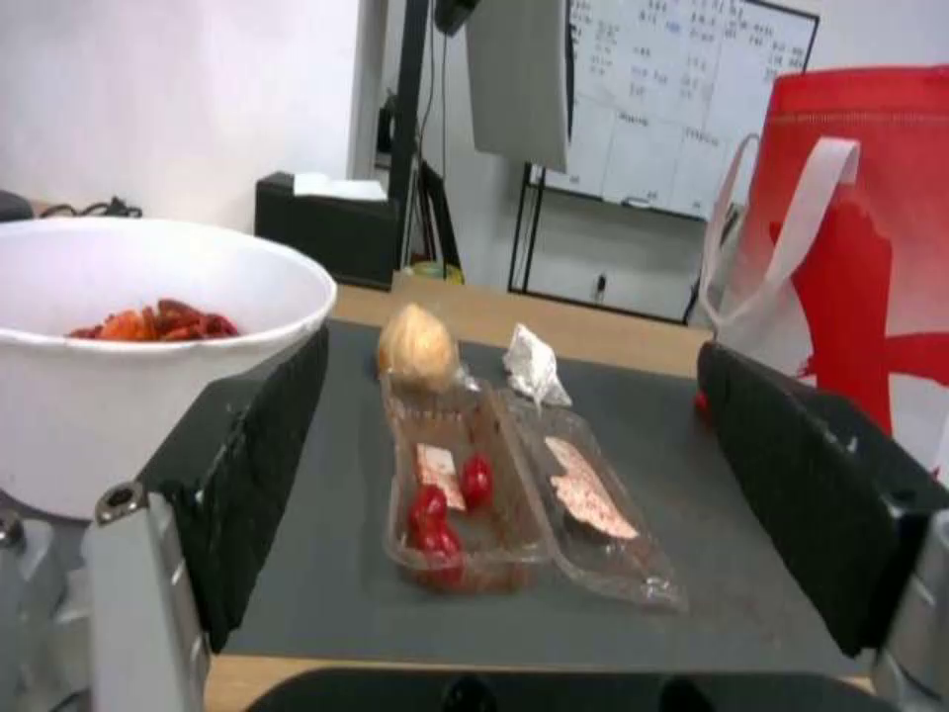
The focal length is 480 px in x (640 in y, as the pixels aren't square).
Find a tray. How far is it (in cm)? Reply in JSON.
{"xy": [466, 421], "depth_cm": 44.0}
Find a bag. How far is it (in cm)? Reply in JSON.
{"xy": [835, 300], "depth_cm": 36.6}
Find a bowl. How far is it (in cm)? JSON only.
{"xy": [87, 406], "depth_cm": 23.3}
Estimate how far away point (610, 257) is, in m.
3.595
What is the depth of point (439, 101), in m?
3.060
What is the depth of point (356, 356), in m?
0.515
